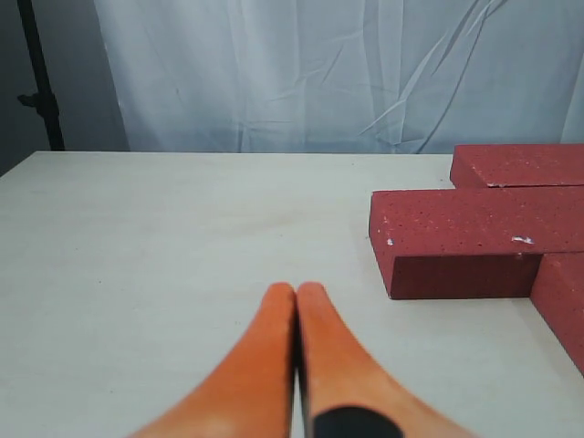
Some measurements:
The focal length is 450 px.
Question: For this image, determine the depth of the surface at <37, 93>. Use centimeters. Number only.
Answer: 69.8

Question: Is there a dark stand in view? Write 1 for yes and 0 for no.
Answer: 1

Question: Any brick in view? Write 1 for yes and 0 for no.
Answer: 1

